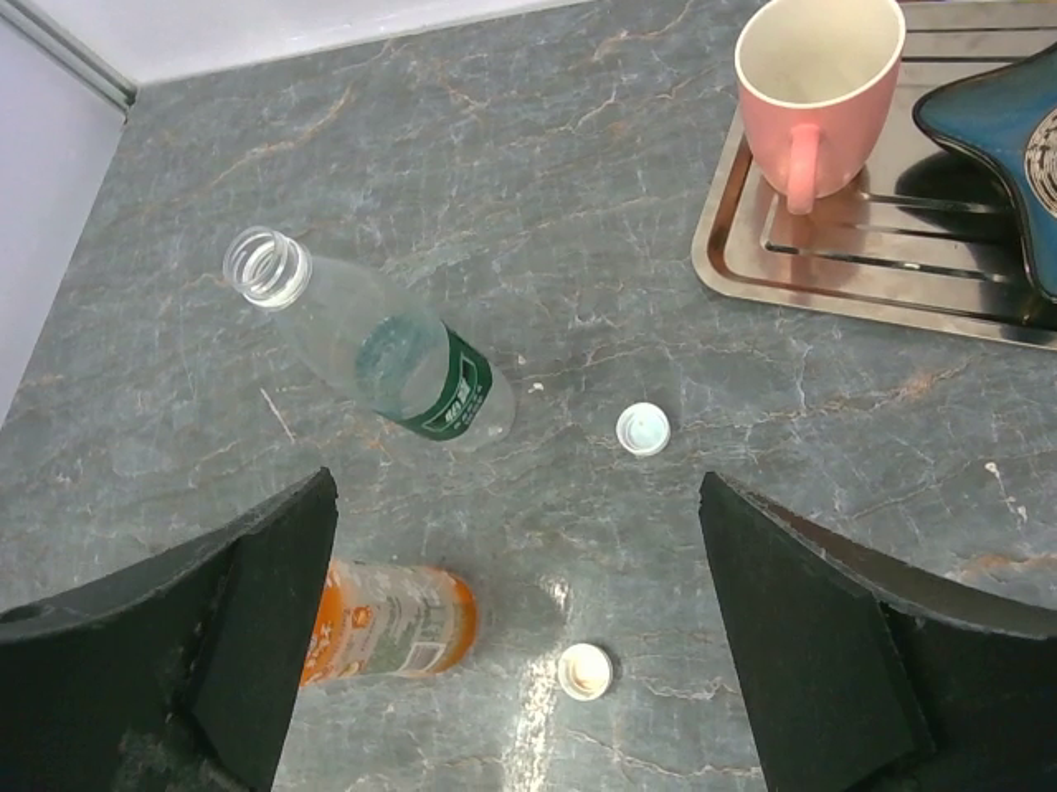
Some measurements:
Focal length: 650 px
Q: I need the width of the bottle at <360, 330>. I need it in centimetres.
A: Looks like 5.9 cm.
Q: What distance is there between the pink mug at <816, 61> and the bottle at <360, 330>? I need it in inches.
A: 11.9 in or so.
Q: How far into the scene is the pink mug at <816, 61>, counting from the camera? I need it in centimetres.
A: Somewhere near 36.9 cm.
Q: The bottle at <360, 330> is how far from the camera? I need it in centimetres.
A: It's roughly 30.2 cm from the lens.
